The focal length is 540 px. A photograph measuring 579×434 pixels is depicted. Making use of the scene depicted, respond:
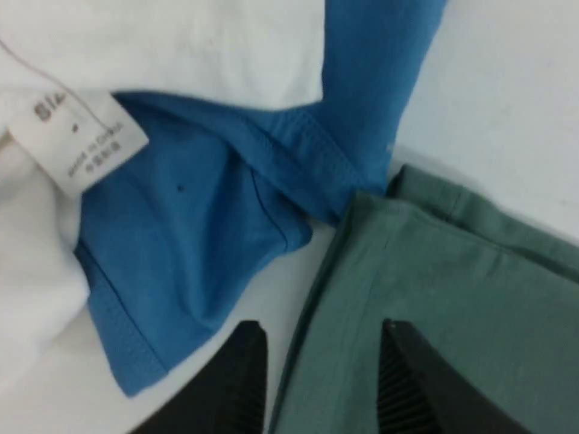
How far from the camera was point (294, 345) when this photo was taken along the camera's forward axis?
0.192m

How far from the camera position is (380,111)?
6.49 inches

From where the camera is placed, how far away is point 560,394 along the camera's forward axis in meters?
0.196

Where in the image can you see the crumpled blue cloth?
(192, 240)

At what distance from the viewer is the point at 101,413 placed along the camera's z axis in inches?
7.23

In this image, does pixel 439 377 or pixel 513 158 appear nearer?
pixel 439 377

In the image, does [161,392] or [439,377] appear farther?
[161,392]

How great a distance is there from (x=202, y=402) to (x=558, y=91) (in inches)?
6.86

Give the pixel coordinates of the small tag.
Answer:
[77,138]

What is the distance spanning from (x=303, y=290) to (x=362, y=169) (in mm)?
48

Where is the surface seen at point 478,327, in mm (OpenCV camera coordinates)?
(69, 41, 197)

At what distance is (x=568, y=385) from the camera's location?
0.645 ft

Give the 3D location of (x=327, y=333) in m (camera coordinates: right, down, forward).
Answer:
(0.014, 0.041, 0.191)

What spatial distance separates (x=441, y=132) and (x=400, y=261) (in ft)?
0.159

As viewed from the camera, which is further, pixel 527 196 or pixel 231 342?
pixel 527 196

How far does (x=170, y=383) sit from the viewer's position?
7.38 inches

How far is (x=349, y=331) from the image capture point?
19.3cm

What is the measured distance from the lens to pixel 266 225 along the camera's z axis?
0.575 ft
